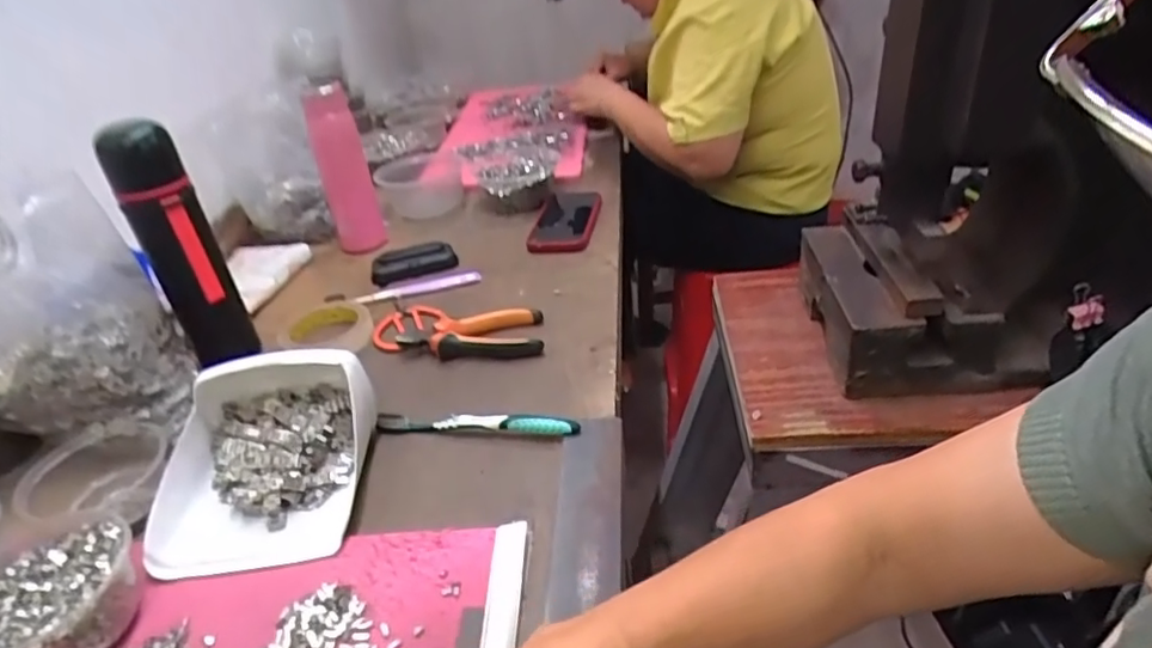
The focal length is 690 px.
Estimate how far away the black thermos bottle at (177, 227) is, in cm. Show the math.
Edges: (123, 119), (229, 360)
True size ≈ 26.1 cm
Apparent size = √((229 − 123)² + (360 − 119)²) = 263 px
Depth = focal length × true size ÷ apparent size = 690 × 26.1 ÷ 263 = 68.5 cm
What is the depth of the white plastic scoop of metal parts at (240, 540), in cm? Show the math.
Edges: (164, 469), (362, 469)
True size ≈ 15.8 cm
Apparent size = 362 − 164 = 198 px
Depth = focal length × true size ÷ apparent size = 690 × 15.8 ÷ 198 = 55.1 cm
